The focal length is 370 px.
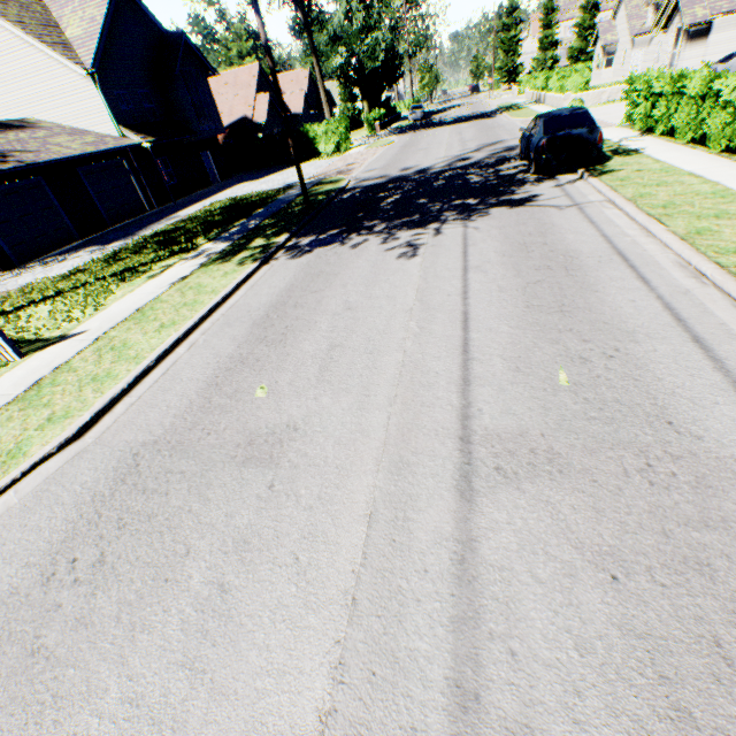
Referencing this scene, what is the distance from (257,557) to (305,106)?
5209cm

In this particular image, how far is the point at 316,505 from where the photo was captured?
11.6 ft

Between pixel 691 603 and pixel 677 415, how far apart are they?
1869 millimetres

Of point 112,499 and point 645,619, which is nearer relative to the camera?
point 645,619

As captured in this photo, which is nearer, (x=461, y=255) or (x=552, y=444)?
(x=552, y=444)

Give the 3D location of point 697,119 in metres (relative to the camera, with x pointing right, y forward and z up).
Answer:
(9.76, 10.91, 7.38)

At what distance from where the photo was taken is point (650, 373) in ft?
13.6

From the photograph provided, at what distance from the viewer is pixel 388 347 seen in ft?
18.2

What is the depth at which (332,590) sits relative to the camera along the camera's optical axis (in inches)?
113

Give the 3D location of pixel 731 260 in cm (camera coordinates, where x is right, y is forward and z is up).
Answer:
(550, 556, 163)

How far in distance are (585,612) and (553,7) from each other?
3298 inches

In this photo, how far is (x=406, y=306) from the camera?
650 centimetres

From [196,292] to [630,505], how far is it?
29.7 ft

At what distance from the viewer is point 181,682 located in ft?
8.43

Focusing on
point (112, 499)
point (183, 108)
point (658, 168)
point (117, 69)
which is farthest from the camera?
point (183, 108)

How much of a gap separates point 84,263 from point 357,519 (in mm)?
16168

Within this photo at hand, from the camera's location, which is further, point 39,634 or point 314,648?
point 39,634

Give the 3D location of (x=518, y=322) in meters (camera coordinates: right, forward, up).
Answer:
(2.22, 5.45, 0.67)

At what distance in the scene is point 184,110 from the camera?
2464cm

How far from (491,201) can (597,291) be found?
20.6ft

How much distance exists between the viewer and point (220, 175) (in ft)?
97.2

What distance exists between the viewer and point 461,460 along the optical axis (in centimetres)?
365

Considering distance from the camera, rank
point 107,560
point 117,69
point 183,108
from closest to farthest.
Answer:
1. point 107,560
2. point 117,69
3. point 183,108
